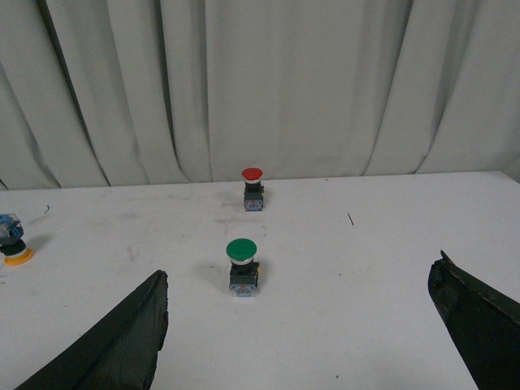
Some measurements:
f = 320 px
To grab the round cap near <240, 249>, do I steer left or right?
Left.
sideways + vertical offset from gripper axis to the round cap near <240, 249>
It's 1.3 in to the left and 7.3 in down in the gripper's frame.
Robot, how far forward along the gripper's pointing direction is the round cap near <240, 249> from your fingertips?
Estimated 9.4 in.
